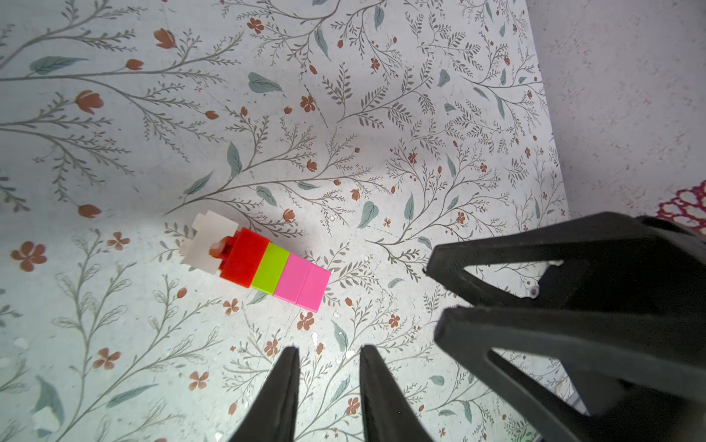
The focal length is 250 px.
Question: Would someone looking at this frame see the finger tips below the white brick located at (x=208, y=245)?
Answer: Yes.

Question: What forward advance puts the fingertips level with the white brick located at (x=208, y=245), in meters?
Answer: 0.071 m.

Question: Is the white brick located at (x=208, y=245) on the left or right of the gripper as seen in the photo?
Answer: Left.

